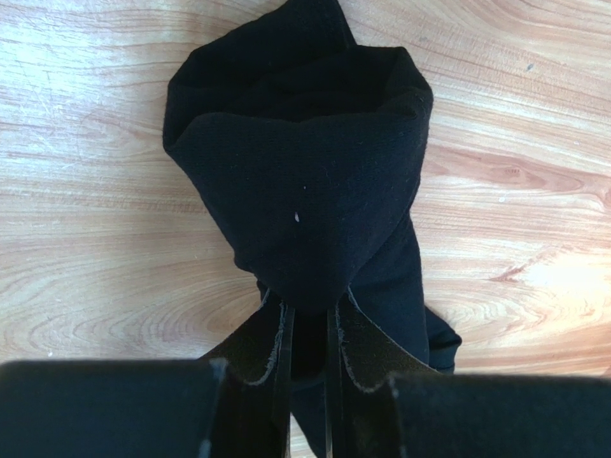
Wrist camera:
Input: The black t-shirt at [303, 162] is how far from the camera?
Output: 10.6 cm
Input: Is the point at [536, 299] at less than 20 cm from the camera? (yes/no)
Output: No
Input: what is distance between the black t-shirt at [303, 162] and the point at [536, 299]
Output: 23.1 cm
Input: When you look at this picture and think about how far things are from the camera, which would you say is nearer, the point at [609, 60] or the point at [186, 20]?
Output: The point at [186, 20]
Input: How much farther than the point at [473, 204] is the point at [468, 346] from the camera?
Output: 7.0 cm
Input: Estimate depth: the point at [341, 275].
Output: 11.6 cm
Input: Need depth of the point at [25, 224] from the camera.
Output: 14.5 cm
